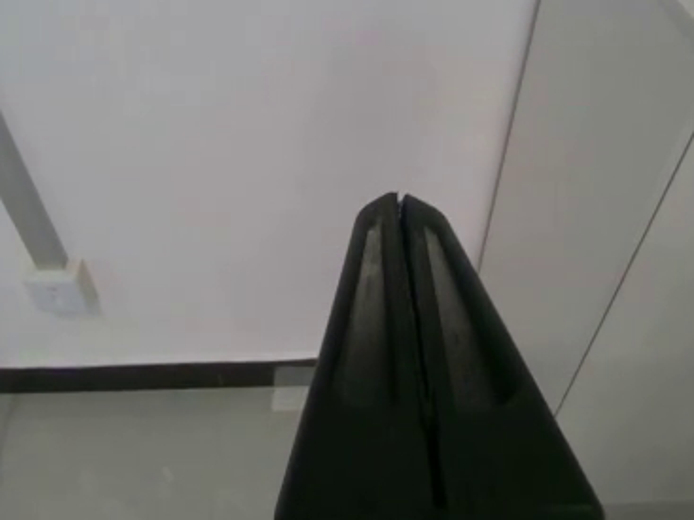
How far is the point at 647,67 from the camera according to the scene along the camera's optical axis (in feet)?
1.375

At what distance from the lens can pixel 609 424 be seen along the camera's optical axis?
2.199 ft

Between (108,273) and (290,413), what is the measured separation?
37.9 cm

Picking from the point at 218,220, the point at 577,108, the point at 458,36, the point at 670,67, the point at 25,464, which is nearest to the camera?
the point at 670,67

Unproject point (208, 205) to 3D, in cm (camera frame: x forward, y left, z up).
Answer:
(81.2, 18.5, 7.3)

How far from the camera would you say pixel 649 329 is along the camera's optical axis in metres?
0.538

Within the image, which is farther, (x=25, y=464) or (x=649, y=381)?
(x=25, y=464)

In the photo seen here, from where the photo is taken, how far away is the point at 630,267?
0.470 metres

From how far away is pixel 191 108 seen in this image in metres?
0.709

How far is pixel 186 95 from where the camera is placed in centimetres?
69.5

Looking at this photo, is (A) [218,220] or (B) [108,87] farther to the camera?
(A) [218,220]

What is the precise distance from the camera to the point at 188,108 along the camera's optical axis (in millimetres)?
709

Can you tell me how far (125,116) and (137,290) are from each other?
0.306 metres

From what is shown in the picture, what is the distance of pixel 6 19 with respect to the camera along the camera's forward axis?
2.054 ft

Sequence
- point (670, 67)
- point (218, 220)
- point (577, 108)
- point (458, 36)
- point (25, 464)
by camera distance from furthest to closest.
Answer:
point (25, 464)
point (218, 220)
point (458, 36)
point (577, 108)
point (670, 67)

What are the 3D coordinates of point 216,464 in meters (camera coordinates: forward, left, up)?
(1.025, 0.218, -0.338)

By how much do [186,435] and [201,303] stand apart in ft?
0.841

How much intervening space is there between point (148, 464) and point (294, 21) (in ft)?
2.468

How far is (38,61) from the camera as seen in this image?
0.658 m

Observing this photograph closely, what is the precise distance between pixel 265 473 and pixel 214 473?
8.3cm

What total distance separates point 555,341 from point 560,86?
25.3 centimetres

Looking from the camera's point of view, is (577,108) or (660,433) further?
(660,433)

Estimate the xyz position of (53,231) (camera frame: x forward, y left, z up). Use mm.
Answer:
(828, 398, 39)
